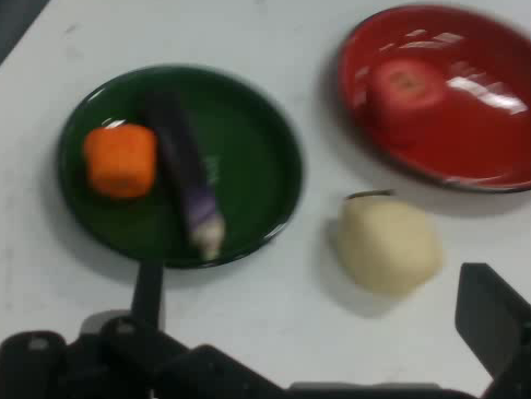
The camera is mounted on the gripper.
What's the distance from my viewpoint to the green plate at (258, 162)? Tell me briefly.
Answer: Maybe 60.9 cm.
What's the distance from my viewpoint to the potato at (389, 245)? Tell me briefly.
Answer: Maybe 51.7 cm.
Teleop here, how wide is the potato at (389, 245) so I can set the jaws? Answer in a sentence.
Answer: It measures about 8.2 cm.
